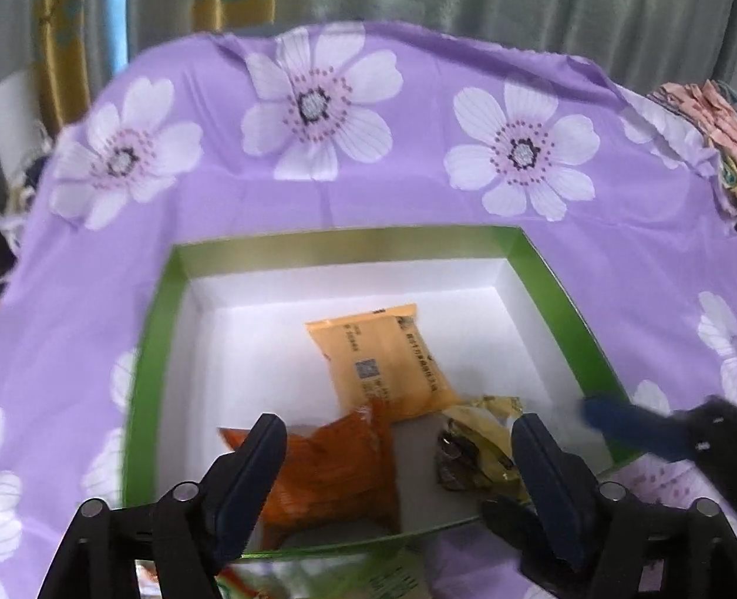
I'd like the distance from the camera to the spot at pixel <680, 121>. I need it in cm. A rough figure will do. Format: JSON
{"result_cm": 39}
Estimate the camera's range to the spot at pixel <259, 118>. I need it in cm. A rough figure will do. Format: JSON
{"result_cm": 42}
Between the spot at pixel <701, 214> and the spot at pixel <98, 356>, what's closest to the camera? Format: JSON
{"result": "spot at pixel <98, 356>"}
